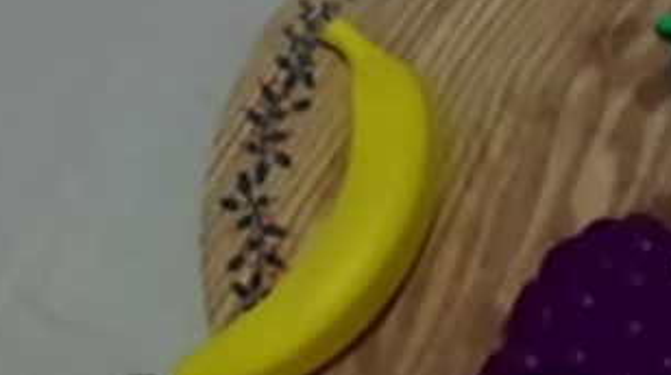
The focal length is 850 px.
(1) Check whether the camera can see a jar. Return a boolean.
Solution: false
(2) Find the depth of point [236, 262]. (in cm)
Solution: 33.3cm
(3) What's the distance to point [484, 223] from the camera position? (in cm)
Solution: 32.2cm
